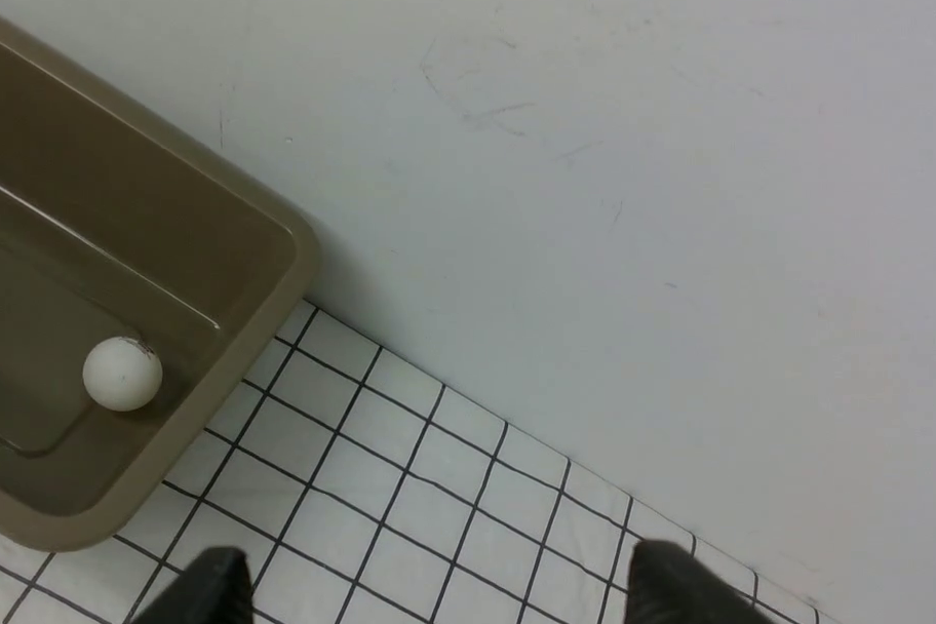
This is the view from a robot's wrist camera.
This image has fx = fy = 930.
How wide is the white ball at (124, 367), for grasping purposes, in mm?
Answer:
39 mm
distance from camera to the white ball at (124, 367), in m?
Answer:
0.484 m
